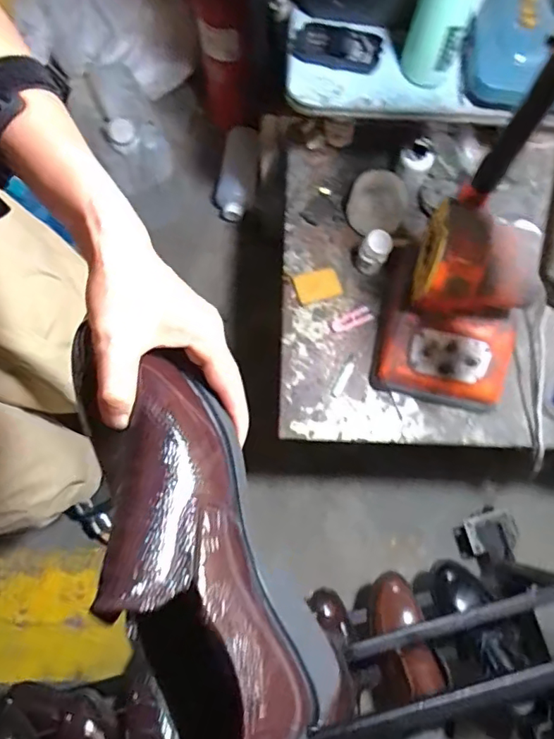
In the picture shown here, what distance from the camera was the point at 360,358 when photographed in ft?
2.66

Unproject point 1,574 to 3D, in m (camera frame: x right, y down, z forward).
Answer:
(-0.578, 0.434, 1.127)

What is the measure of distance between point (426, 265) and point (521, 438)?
0.31 meters

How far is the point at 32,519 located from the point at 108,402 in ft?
1.70

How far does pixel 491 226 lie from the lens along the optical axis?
2.025ft

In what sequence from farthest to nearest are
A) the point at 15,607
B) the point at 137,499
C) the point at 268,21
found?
the point at 15,607
the point at 268,21
the point at 137,499

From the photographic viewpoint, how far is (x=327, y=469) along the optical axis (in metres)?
1.17

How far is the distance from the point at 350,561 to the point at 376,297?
60.0cm

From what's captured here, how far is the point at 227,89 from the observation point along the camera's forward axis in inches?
46.60

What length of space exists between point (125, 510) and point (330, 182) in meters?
0.75

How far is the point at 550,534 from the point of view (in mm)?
1122

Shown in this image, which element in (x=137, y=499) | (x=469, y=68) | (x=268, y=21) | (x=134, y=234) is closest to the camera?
(x=137, y=499)

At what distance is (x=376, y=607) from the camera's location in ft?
3.00

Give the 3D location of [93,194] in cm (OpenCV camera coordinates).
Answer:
(-10.3, -9.8, 30.1)

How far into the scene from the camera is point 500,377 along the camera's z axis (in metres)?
0.75

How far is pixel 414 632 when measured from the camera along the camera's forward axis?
73.8cm

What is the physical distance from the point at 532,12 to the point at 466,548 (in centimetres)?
95.2

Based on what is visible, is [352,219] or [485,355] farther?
[352,219]

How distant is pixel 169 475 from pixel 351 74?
2.141 feet

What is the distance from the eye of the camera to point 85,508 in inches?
42.28

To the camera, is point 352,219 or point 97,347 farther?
point 352,219

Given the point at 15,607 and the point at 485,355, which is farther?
the point at 15,607

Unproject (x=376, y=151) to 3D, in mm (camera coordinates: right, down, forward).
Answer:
(169, -365, 879)
